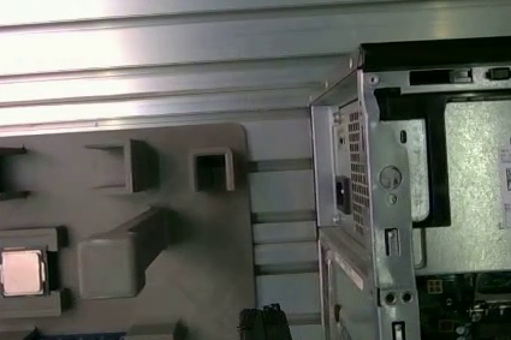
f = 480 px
Compared with 14 millimetres, is the cpu wider? (yes/no) -> yes
To get the cpu to the horizontal middle of the wrist-camera image, which way does it need to be moved sideways? -> right
